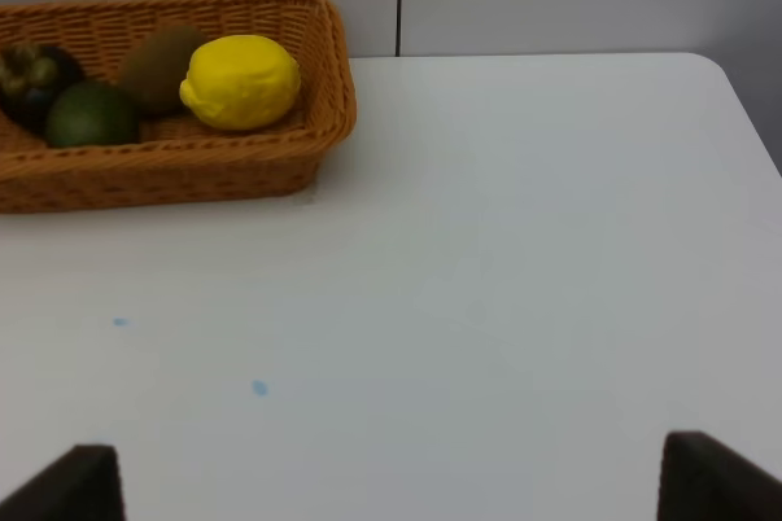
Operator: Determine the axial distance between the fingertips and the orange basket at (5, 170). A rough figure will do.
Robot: 36 cm
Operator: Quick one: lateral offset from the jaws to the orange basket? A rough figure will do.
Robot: 22 cm to the left
